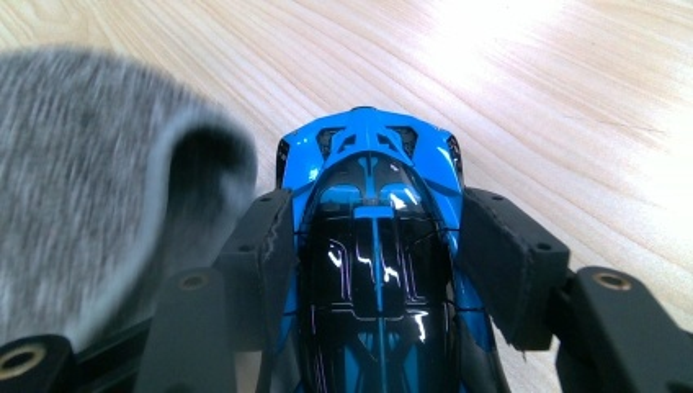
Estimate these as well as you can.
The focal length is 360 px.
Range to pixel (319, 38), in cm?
20.5
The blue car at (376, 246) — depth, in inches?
3.3
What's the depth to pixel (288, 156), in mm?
114
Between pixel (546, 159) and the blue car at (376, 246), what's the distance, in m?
0.107
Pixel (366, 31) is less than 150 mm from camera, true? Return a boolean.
False
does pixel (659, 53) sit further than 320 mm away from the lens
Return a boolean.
False
